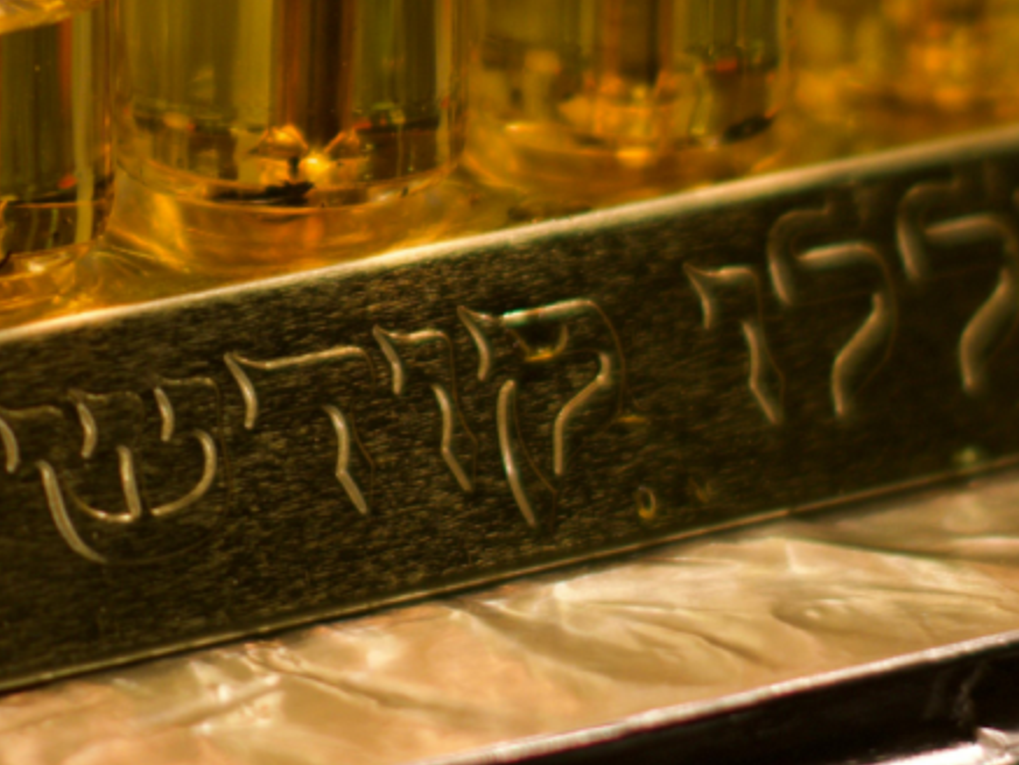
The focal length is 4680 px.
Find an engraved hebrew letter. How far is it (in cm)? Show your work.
Position in the image: (120, 465)
Edges: (8, 453), (220, 479)
Span in the image = √((220 − 8)² + (479 − 453)²) = 214 px
Actual span ≈ 1.4 cm
Distance = focal length × actual span ÷ span in the image = 4680 × 1.4 ÷ 214 = 30.6 cm
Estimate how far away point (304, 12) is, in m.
0.32
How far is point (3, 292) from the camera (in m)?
0.32
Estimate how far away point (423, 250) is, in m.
0.32
